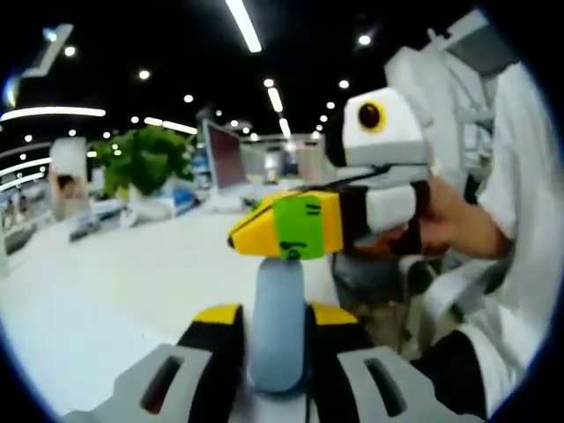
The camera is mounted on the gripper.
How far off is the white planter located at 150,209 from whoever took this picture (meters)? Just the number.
0.37

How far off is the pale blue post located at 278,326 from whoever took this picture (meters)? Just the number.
0.07

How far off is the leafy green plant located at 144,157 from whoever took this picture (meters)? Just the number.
0.35

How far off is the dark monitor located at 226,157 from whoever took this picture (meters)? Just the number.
0.62

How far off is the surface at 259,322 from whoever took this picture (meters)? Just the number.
0.07

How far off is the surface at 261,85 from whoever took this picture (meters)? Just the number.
3.31

